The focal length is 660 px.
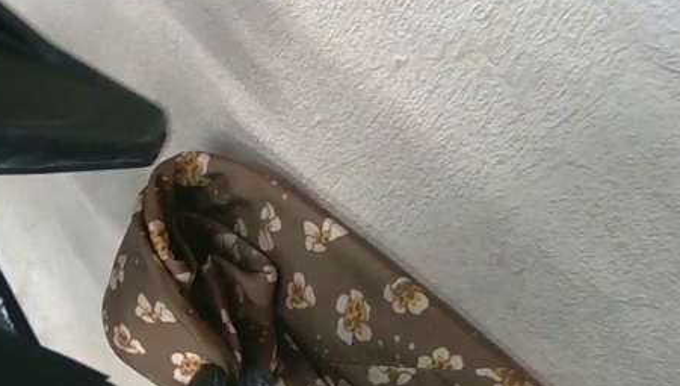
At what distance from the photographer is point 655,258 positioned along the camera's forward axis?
0.321ft

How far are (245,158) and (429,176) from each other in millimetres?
53

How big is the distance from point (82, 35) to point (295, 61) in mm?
96

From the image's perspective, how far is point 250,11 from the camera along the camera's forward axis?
0.141 metres

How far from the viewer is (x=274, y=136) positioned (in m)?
0.147

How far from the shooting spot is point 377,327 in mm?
133

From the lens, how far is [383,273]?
13.1 cm

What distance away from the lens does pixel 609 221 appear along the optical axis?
10.1 cm

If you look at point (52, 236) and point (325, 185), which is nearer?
point (325, 185)

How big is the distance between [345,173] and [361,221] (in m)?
0.010

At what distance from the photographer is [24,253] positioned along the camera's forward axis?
301 mm

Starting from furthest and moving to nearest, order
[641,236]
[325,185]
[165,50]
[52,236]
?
[52,236], [165,50], [325,185], [641,236]

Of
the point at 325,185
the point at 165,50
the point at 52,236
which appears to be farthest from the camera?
the point at 52,236

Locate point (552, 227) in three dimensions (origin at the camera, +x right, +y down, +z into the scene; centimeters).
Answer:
(3.2, 0.5, 10.7)

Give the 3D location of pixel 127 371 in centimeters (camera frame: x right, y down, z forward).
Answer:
(-8.4, 7.1, 24.9)

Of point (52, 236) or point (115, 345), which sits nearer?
point (115, 345)

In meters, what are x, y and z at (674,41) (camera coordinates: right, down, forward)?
(0.041, -0.019, 0.089)

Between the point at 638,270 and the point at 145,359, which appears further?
the point at 145,359

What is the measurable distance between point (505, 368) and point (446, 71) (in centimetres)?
5.2

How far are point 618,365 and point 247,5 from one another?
98 millimetres

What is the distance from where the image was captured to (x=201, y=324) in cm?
14.4

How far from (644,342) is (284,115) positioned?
0.079 m

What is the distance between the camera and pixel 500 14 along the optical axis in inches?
4.07
